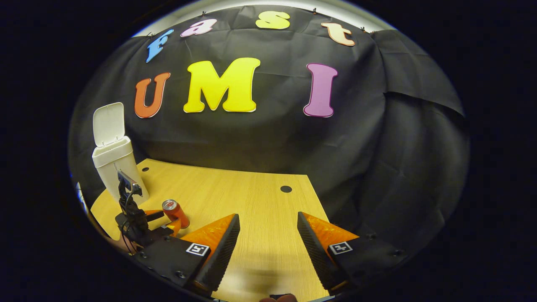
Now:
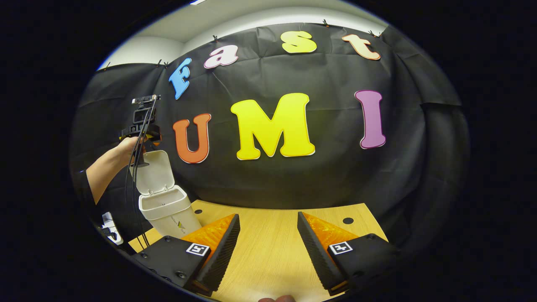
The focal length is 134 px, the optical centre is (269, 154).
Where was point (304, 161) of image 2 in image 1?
[244, 118]
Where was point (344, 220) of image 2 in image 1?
[281, 188]
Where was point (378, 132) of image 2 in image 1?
[325, 103]
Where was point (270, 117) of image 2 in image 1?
[219, 75]
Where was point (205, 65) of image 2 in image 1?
[182, 34]
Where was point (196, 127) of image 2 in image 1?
[155, 85]
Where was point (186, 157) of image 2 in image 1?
[141, 112]
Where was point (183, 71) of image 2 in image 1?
[162, 39]
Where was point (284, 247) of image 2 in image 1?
[214, 204]
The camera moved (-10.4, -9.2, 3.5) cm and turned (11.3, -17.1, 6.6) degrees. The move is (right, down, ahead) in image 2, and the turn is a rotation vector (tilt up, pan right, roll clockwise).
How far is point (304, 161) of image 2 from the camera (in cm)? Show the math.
Match in image 1: (244, 118)
Lens distortion: too large to triangulate
Depth ~ 56.7 cm
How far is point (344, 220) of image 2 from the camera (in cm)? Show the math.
Match in image 1: (281, 188)
Lens distortion: too large to triangulate
Depth ~ 49.5 cm
